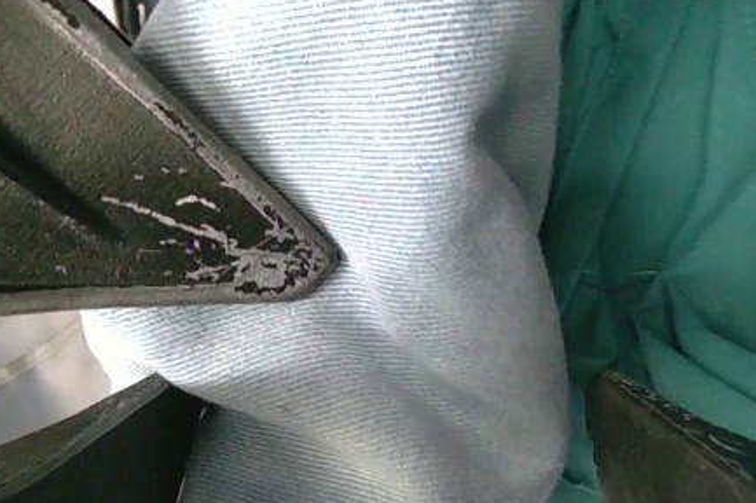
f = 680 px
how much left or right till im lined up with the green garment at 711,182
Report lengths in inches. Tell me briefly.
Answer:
Measured left/right from the fingertips, the green garment at 711,182 sits 3.0 inches right.
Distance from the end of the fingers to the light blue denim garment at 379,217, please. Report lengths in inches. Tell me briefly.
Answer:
The separation between the fingertips and the light blue denim garment at 379,217 measures 2.0 inches.
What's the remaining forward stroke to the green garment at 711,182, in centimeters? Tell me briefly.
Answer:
The approach-axis offset between the TCP and the green garment at 711,182 is 4.4 centimeters.
